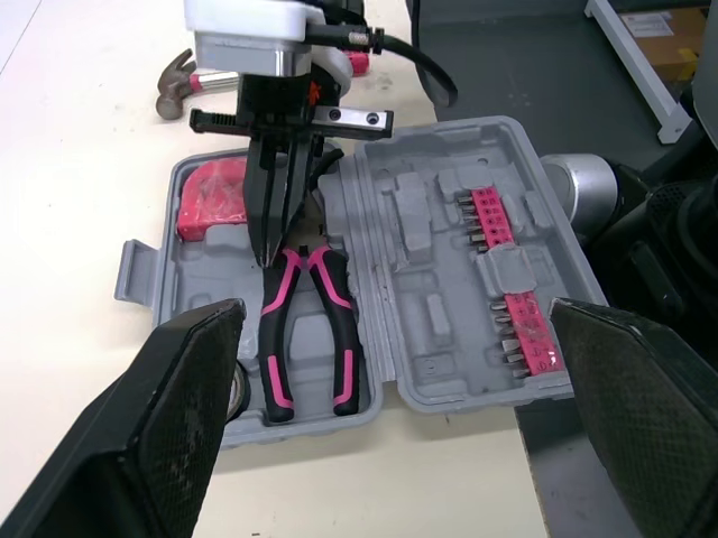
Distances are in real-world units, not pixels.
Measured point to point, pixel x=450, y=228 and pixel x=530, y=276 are fifty-eight millimetres apart.
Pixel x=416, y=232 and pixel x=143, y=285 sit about one hundred sixty-two millimetres from each other.
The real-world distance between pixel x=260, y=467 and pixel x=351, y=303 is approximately ninety-eight millimetres.
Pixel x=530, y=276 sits two hundred forty-five millimetres from the camera.
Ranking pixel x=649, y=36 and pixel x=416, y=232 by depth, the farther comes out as pixel x=649, y=36.
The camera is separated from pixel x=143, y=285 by two hundred fifty millimetres.
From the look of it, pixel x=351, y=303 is two hundred fifty-two millimetres from the camera.
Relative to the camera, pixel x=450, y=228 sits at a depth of two hundred seventy-seven millimetres.
